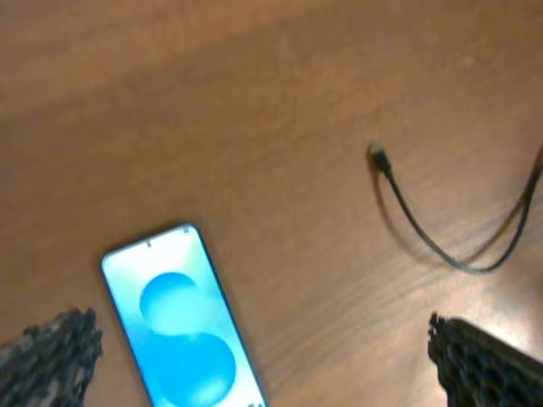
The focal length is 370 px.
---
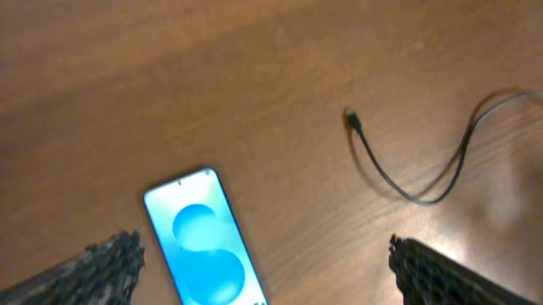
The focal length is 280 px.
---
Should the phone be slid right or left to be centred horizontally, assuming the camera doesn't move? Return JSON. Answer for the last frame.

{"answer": "right"}

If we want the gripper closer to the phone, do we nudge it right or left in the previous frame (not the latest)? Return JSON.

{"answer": "left"}

